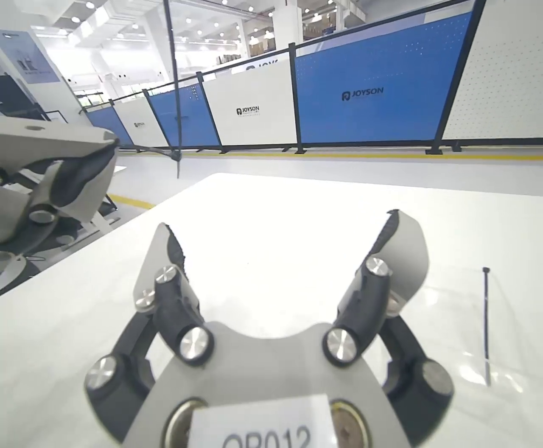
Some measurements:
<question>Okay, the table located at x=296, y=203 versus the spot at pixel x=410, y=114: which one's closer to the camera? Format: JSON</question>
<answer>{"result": "table located at x=296, y=203"}</answer>
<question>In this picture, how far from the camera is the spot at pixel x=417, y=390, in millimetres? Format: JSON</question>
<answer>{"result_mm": 60}</answer>
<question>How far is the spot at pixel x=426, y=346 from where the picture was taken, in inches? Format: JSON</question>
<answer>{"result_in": 7.3}</answer>
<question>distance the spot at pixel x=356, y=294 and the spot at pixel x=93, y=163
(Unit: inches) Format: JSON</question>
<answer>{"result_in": 5.9}</answer>
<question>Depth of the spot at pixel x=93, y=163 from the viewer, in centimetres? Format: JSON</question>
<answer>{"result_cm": 10.6}</answer>
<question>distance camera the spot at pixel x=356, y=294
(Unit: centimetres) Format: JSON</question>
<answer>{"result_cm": 7.1}</answer>
